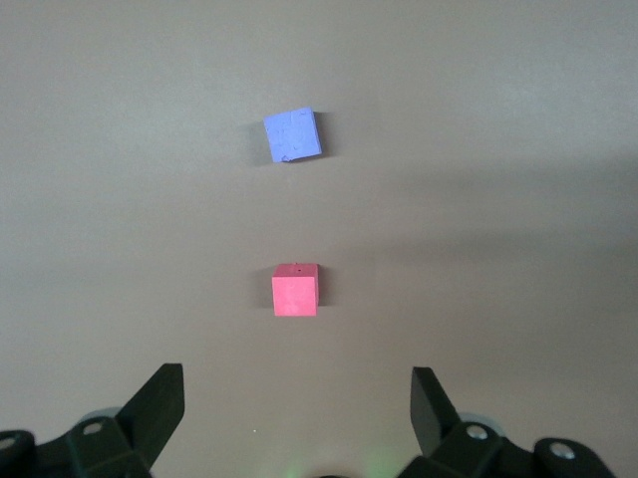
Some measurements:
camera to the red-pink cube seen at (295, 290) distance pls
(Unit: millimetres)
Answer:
542 millimetres
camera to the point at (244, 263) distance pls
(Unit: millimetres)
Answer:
597 millimetres
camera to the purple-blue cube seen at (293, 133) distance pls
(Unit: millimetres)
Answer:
490 millimetres
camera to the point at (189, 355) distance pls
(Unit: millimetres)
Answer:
641 millimetres
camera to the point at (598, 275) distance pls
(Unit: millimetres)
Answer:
571 millimetres
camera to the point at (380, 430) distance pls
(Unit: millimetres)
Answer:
656 millimetres
